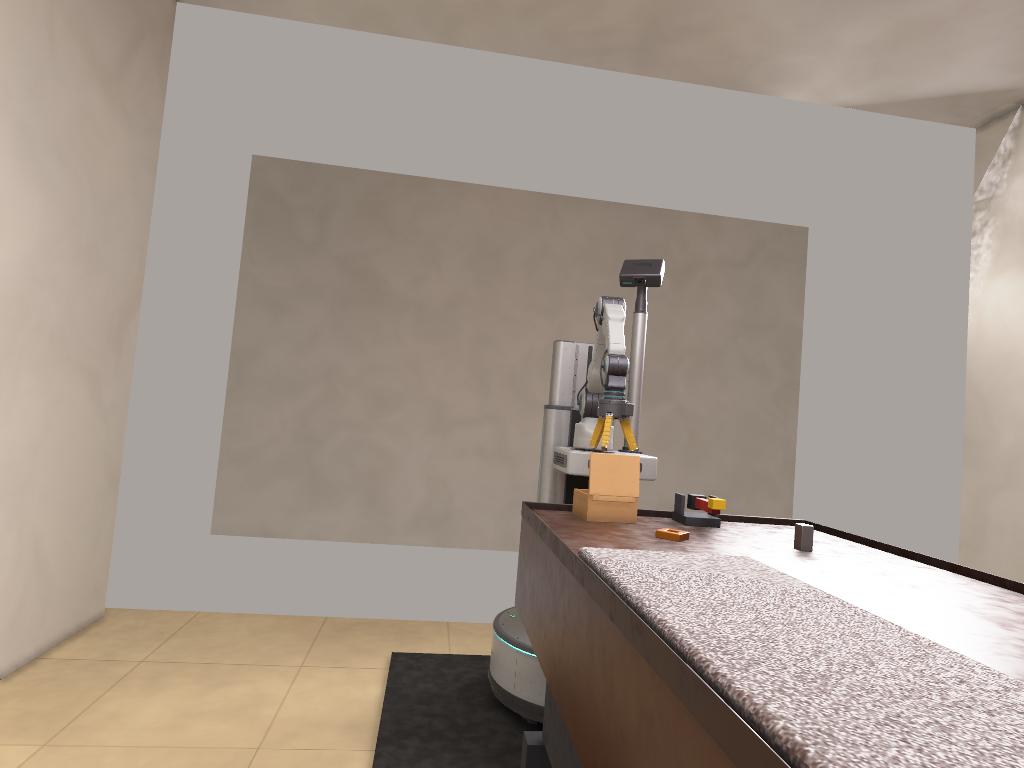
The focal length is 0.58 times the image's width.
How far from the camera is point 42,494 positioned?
6.827 ft

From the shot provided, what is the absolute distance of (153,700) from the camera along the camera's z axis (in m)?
1.902

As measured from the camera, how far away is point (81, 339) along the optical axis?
2226 mm

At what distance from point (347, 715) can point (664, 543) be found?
4.020 feet

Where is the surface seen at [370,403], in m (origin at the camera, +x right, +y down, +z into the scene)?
(-1.020, 0.141, 4.383)

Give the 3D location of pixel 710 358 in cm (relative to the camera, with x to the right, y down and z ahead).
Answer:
(154.5, -19.8, 473.1)

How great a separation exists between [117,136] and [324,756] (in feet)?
7.601

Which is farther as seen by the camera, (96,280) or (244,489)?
(244,489)

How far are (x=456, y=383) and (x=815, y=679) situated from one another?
396.4 cm

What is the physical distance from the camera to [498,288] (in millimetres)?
4542

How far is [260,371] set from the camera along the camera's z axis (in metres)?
4.295

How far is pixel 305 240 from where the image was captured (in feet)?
14.358

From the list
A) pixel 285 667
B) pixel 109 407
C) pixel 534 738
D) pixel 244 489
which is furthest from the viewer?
pixel 244 489

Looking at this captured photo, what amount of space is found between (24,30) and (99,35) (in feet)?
1.376

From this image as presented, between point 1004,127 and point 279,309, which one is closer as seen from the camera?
point 1004,127

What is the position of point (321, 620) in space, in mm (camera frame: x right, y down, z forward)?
(-853, 1059, 2724)

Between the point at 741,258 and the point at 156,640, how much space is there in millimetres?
4485

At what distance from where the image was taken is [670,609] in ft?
2.511

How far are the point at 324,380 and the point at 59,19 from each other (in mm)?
2661

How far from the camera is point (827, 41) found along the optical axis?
262.0 centimetres

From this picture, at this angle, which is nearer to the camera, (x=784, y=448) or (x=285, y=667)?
(x=285, y=667)

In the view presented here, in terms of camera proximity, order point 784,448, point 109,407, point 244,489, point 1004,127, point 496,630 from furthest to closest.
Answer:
point 784,448 → point 244,489 → point 1004,127 → point 109,407 → point 496,630

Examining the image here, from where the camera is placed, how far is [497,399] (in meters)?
4.502
